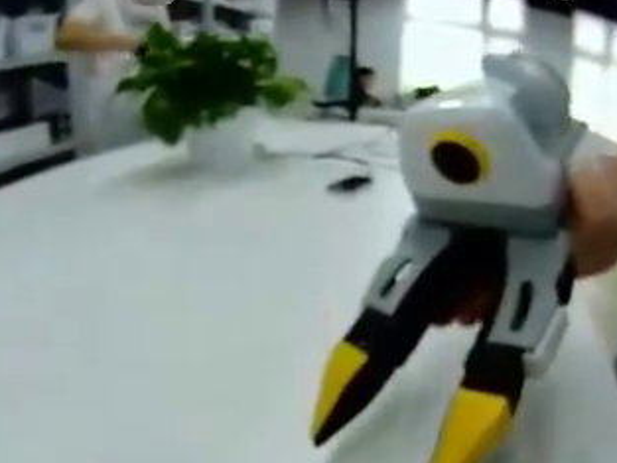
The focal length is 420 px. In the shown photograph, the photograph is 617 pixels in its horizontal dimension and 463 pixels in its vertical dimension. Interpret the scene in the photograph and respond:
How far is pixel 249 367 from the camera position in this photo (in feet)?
0.809

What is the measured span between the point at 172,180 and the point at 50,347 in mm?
530

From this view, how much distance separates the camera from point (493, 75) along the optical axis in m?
0.177

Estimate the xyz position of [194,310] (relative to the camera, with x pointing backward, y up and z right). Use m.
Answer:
(-0.312, -0.059, -0.088)

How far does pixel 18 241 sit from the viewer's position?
1.574 ft

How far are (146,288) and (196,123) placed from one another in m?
0.487

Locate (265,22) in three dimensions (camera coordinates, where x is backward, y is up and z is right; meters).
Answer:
(-4.239, 2.351, -0.437)

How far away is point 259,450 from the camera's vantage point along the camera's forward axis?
0.184 meters

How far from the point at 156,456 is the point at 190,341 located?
10.2cm

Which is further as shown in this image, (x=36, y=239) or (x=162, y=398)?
(x=36, y=239)

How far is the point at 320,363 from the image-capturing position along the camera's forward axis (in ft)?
0.832

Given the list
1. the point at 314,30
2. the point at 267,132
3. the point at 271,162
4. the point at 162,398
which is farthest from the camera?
the point at 314,30

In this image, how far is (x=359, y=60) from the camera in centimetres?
513.3

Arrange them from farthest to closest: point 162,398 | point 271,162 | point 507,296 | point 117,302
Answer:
point 271,162 → point 117,302 → point 162,398 → point 507,296

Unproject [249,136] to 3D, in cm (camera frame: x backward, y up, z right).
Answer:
(-82.9, 19.4, -11.5)

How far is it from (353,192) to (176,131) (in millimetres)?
358

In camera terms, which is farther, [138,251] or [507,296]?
[138,251]

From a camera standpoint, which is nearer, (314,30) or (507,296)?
(507,296)

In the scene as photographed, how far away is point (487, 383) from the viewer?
0.141m

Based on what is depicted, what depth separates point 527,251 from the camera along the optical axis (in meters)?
0.173

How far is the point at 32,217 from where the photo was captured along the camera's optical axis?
0.587m

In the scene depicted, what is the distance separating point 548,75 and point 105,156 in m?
1.195

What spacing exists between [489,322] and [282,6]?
19.015ft
